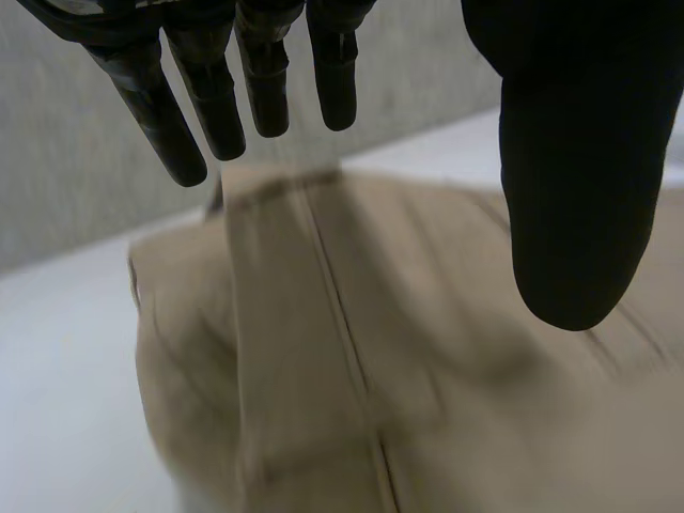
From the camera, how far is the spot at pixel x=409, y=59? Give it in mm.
716 mm.

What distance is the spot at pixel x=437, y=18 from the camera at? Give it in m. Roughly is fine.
0.71 m.

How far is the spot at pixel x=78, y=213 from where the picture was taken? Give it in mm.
588 mm.

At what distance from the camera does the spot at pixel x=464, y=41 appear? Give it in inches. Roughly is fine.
29 in.

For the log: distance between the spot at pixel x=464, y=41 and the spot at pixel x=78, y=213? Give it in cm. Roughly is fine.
69 cm.

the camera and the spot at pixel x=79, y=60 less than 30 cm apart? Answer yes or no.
No.

